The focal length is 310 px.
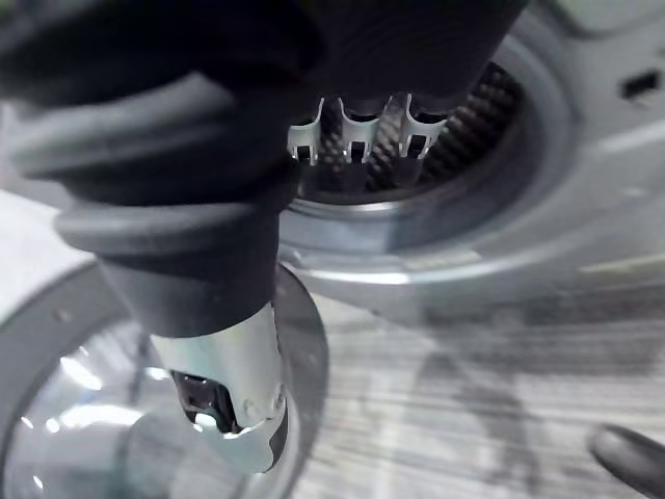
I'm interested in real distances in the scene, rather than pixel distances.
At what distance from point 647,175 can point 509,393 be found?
0.435 meters

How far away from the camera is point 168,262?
0.224 ft

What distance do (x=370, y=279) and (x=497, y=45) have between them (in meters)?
0.402

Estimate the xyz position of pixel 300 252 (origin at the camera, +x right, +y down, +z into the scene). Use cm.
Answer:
(-3.3, -1.3, 44.3)

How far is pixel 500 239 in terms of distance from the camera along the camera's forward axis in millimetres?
330

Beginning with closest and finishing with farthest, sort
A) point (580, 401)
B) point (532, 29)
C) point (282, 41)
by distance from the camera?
point (282, 41) < point (532, 29) < point (580, 401)

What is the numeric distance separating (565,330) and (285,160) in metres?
0.605

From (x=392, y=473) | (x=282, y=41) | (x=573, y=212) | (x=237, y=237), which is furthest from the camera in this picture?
(x=392, y=473)

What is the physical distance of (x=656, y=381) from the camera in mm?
418

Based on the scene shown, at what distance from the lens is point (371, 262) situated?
1.451 ft

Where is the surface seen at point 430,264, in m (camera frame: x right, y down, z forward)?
(0.141, 0.004, 0.417)

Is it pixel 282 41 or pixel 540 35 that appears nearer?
pixel 282 41

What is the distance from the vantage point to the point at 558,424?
0.478 meters

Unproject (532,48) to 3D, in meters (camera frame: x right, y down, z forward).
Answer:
(0.098, -0.100, 0.146)

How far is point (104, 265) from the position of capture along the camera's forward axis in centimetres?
7.0

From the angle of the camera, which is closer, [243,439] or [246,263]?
[246,263]

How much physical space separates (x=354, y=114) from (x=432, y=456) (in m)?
0.658

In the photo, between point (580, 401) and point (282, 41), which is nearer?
point (282, 41)

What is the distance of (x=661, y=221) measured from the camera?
0.871ft

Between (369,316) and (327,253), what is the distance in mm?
370

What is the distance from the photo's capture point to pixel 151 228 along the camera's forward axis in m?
0.062

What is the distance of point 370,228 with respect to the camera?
0.416 m

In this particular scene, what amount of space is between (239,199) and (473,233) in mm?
329
